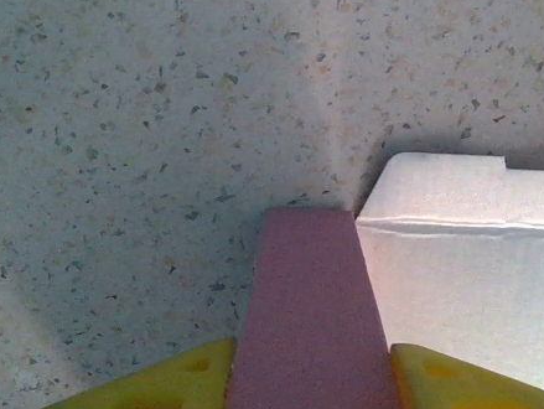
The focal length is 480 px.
distance camera the point at 379,165
Answer: roughly 156 millimetres
Depth to the point at 42,162, please.
Answer: roughly 149 millimetres
Depth estimate for the point at 469,16, please.
Answer: roughly 143 millimetres
Check whether the distance from the camera to the point at 356,181 exceeds 300 millimetres.
Answer: no
